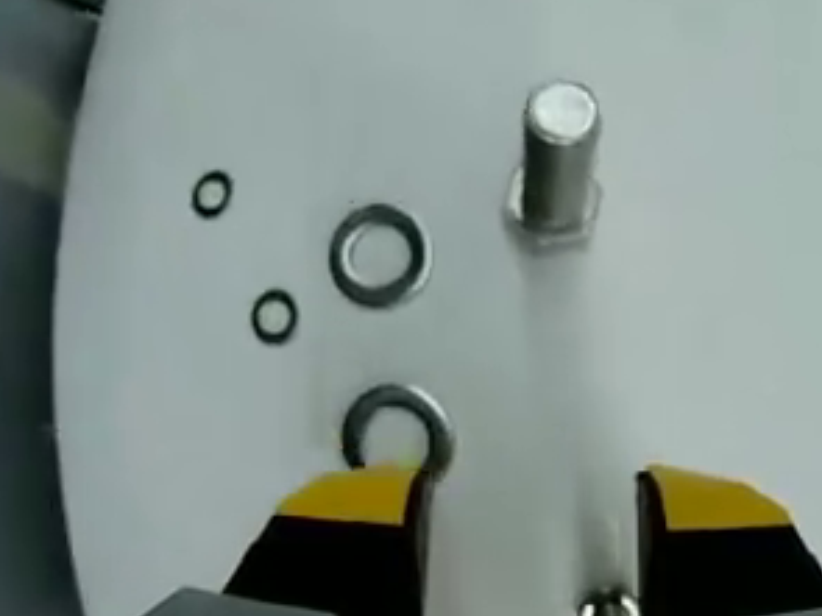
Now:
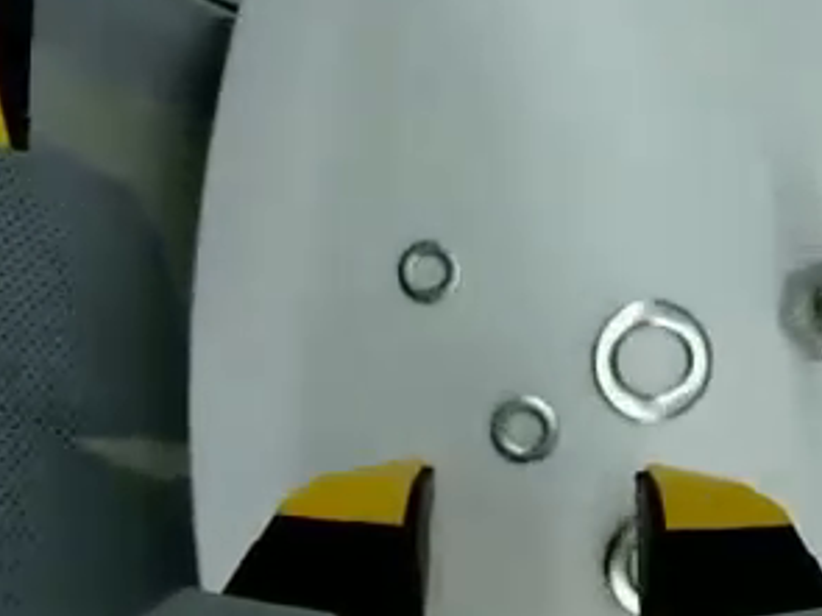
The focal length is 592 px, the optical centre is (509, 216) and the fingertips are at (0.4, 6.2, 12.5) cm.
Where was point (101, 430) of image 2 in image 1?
[0, 365]
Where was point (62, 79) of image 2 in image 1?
out of view
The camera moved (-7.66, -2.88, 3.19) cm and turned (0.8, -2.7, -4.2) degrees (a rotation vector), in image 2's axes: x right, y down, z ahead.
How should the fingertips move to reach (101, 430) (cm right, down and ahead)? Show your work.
In image 1: (0, 365)
Lens distortion: too large to triangulate
Estimated depth: about 15.5 cm
Right of the camera: about -13.7 cm
Down from the camera: about 7.2 cm
Offset = (right, down, depth) - fingertips = (-13.7, 7.2, 15.5) - (0.4, 6.2, 12.5) = (-14.1, 1.0, 3.0) cm
Between the fingers? no
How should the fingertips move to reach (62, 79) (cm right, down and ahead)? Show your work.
In image 1: out of view, so can't triangulate
Estimated depth: about 15.7 cm
Right of the camera: about -15.4 cm
Down from the camera: about -4.7 cm
Offset = (right, down, depth) - fingertips = (-15.4, -4.7, 15.7) - (0.4, 6.2, 12.5) = (-15.8, -10.9, 3.2) cm
Between the fingers? no
